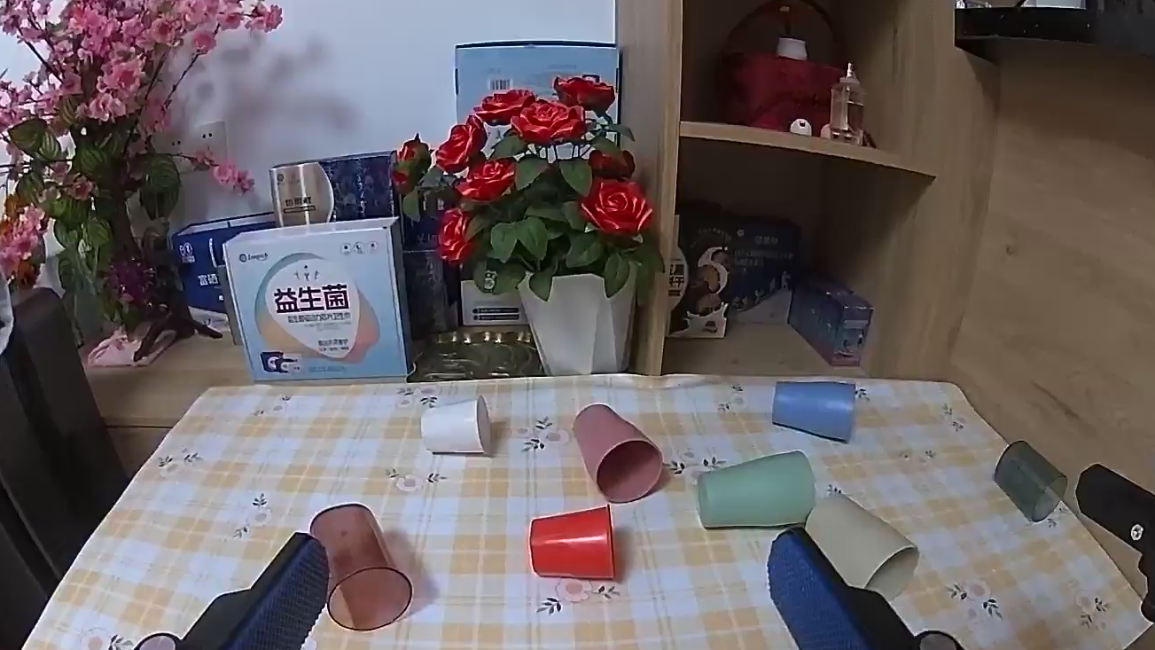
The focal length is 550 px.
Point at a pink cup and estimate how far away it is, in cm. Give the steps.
Position in the image: (635, 462)
Edge pixels: (586, 407), (647, 494)
Apparent size = sqrt((647 - 586)**2 + (494 - 407)**2) = 106 px
Real size ~ 11.5 cm
Depth = focal length * real size / apparent size = 550 * 11.5 / 106 = 59.7 cm
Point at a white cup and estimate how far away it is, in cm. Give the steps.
Position in the image: (457, 426)
Edge pixels: (421, 425), (490, 425)
Apparent size = 490 - 421 = 69 px
Real size ~ 7.7 cm
Depth = focal length * real size / apparent size = 550 * 7.7 / 69 = 61.4 cm
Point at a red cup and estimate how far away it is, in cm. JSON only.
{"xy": [369, 594], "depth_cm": 37.8}
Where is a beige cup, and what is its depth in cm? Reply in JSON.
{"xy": [866, 550], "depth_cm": 38.6}
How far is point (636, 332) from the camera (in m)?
0.773
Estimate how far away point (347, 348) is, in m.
0.799
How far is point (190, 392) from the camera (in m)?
0.788
